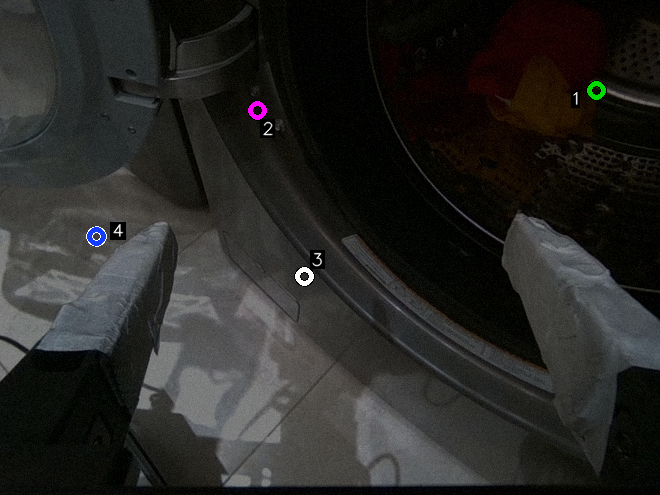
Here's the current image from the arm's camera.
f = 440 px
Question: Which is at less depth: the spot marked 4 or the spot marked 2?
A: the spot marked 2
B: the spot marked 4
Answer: A

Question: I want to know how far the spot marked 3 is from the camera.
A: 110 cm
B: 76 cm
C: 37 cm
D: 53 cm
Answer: D

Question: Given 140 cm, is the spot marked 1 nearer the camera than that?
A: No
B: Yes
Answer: B

